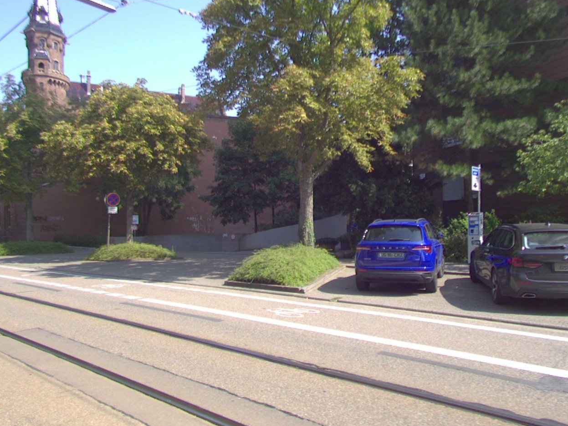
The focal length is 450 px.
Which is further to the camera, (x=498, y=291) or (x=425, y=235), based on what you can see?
(x=425, y=235)

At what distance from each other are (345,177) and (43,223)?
32.8 m

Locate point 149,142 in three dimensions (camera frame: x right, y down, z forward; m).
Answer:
(-6.86, -3.49, 23.50)

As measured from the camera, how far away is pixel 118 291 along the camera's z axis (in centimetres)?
1097

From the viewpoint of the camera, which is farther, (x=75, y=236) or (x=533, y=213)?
(x=75, y=236)

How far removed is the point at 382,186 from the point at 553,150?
19.6 feet

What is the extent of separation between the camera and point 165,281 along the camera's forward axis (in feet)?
43.6

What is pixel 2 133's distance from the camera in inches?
1143

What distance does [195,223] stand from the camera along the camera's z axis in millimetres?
45618

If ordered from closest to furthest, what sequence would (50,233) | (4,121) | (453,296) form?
(453,296), (4,121), (50,233)

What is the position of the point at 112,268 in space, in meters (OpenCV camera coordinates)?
(-6.91, 2.18, 18.47)

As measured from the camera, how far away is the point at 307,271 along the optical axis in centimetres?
1145

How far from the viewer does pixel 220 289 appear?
11.3 metres

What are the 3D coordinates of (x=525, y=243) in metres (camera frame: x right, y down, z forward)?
(4.11, 0.52, 7.62)

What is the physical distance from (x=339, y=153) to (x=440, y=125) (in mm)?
3522

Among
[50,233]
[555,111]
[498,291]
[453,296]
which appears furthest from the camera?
[50,233]

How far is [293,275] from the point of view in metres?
10.9

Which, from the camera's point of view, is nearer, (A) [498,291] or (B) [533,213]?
(A) [498,291]

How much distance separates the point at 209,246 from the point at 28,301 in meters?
35.1

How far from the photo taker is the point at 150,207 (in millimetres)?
37799

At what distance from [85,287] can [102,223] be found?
3241 cm

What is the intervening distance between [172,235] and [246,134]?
48.7ft

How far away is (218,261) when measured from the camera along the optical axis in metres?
20.1
